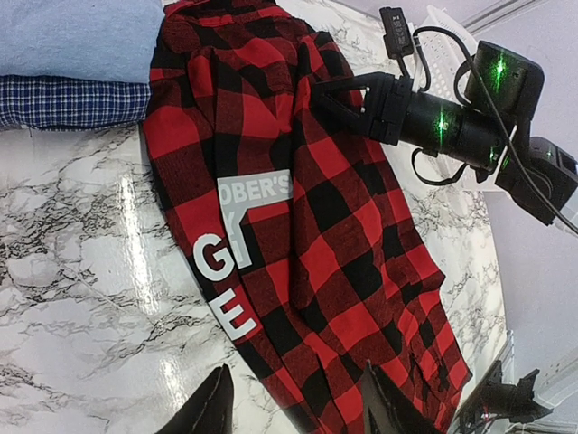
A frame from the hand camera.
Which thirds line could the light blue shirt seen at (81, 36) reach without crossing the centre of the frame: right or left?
left
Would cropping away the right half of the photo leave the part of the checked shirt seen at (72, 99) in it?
yes
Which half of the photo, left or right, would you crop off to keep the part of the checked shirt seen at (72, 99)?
right
